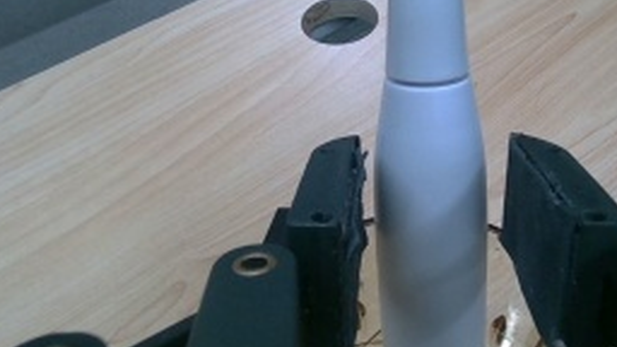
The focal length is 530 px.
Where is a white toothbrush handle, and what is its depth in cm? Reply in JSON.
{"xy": [425, 210], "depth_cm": 9.4}
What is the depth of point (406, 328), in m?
0.101
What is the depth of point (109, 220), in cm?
24.8
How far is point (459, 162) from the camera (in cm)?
9.3
